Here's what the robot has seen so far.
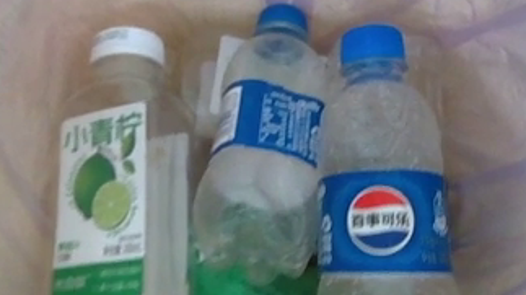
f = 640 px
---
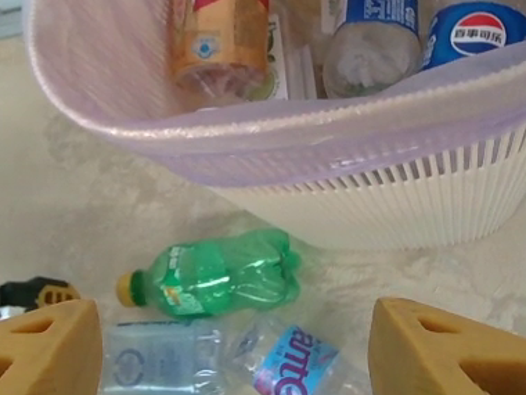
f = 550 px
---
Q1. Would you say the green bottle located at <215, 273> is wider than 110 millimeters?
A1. No.

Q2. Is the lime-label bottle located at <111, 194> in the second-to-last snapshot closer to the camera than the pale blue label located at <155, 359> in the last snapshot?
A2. Yes.

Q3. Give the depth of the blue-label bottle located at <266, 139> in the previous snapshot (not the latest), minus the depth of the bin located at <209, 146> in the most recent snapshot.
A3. 112 millimeters.

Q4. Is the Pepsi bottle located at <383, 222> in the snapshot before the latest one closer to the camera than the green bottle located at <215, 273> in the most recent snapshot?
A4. Yes.

